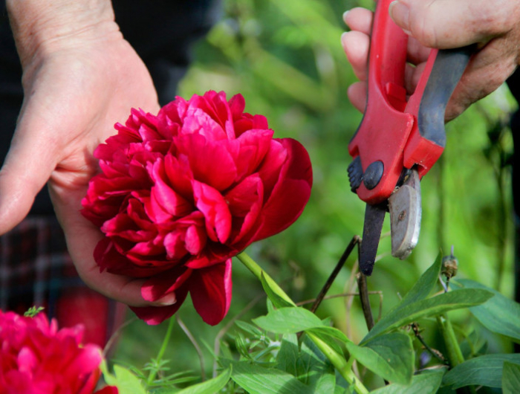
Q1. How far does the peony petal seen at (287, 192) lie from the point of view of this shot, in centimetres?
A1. 37.1 centimetres.

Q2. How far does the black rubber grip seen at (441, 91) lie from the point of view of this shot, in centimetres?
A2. 39.7 centimetres.

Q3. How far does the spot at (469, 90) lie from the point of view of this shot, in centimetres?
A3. 45.1 centimetres.

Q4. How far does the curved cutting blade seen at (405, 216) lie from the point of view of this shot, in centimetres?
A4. 37.5 centimetres.

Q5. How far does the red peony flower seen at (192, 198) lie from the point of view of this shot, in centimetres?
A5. 36.6 centimetres.

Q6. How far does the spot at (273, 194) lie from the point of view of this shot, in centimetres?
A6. 36.3 centimetres.

